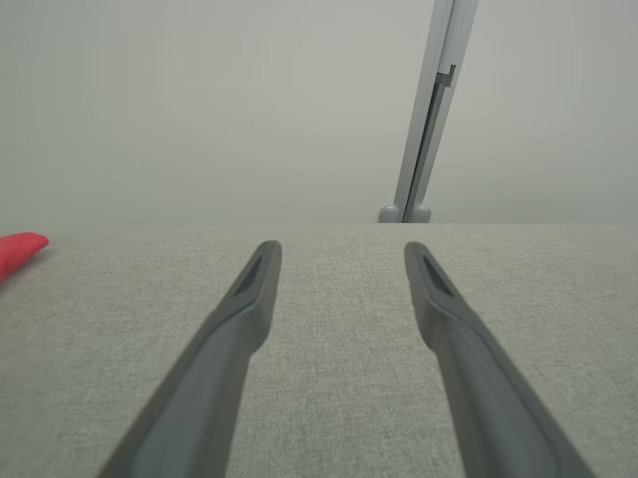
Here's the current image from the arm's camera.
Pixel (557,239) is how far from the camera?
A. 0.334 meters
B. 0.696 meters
A
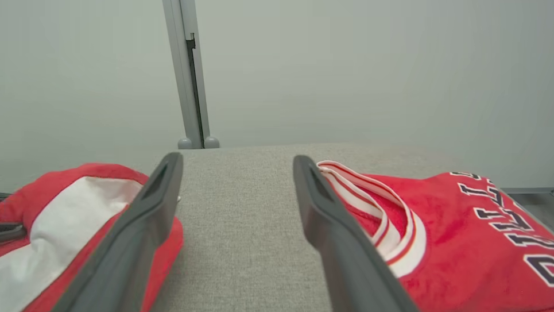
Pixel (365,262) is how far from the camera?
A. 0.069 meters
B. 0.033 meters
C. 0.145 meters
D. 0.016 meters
A
